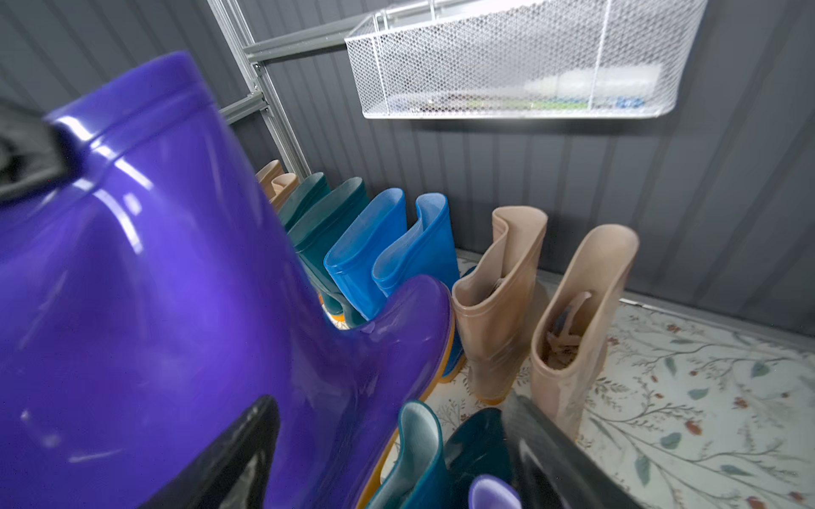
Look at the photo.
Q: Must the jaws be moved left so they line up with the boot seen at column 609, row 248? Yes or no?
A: no
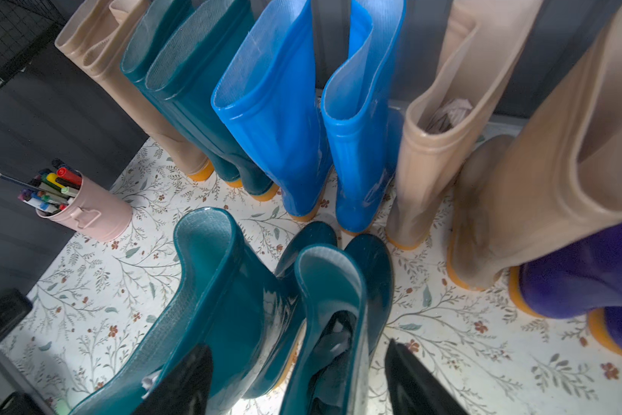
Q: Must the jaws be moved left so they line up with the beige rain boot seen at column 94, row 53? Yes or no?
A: yes
